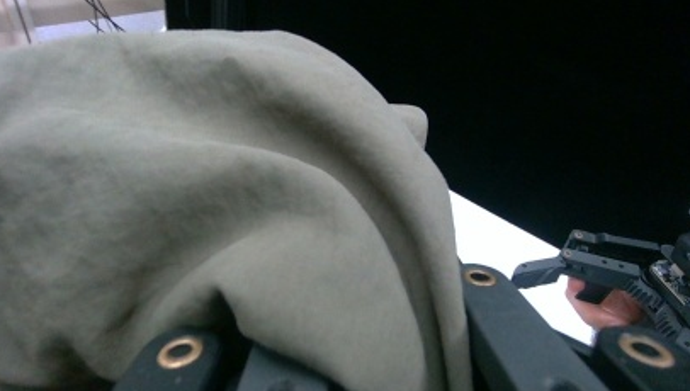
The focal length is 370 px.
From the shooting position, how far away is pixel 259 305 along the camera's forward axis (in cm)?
6.1

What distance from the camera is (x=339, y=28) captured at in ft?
3.768

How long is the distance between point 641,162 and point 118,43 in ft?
3.238

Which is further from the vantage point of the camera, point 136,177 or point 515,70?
point 515,70

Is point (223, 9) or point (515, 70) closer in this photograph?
point (515, 70)

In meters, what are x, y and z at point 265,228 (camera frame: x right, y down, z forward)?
(-0.015, 0.006, 0.069)

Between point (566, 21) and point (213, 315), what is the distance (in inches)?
37.95

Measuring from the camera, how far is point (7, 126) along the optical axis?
7.3 centimetres

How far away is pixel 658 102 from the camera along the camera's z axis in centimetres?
74.1

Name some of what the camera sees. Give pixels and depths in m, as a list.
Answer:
- cloth (191, 201): 0.069 m

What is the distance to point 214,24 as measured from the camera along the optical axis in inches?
52.50

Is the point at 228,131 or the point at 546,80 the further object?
the point at 546,80

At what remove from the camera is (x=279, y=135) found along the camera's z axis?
2.99 inches

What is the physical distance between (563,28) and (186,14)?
3.892 ft

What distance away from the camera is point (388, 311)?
0.223ft

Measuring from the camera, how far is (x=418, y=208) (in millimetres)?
71

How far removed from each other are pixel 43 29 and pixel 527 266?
171.5cm

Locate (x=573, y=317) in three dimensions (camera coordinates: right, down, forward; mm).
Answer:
(280, 149, 453)
